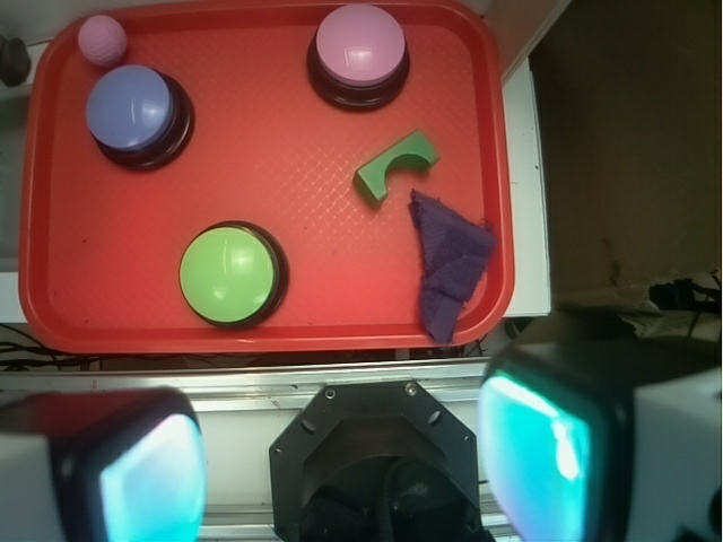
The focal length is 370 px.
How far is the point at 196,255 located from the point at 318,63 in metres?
0.18

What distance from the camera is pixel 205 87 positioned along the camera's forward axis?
314 millimetres

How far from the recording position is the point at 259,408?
0.28 metres

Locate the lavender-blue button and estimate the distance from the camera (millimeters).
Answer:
[130,106], 278 millimeters

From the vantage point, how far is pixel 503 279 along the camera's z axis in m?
0.29

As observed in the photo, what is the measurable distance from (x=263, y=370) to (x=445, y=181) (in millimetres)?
214

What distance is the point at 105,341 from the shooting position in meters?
0.29

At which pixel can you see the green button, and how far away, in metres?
[229,273], 0.271 metres

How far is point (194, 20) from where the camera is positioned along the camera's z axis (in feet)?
1.03

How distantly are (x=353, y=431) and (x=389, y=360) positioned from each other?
2.83 inches

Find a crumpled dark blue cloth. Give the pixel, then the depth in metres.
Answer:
(451, 265), 0.288 metres

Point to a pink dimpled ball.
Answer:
(102,40)

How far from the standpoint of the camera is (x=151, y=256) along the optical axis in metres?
0.30

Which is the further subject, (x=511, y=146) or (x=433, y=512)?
(x=511, y=146)

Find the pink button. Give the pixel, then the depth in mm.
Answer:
(359, 44), 284 mm

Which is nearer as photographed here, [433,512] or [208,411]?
[433,512]

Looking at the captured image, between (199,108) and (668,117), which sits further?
(199,108)

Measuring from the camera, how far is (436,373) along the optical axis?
28.3 cm

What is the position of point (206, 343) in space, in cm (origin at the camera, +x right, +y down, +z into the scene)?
(-10.6, 5.2, 28.7)

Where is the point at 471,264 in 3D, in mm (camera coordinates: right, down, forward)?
(100, -9, 290)

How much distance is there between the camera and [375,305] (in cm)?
30.4

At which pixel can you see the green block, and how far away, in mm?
[388,160], 282 mm

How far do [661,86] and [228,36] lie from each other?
1.150ft
